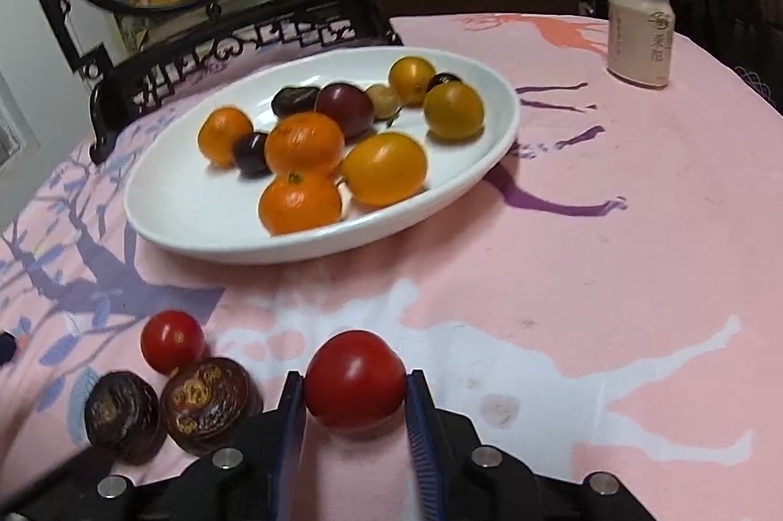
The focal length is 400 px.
Does the red tomato fit in 16 millimeters of space side to side? (yes/no)
No

Which is at less depth: the pink tablecloth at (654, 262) or the pale drink can? Tell me briefly.
The pink tablecloth, it seems.

Along the viewing direction, how far away is the white plate? Roughly is fine. Answer in a sentence.
That's 155 millimeters.

Say the depth of the red tomato. Roughly is fine. Tell me briefly.
112 millimeters from the camera.

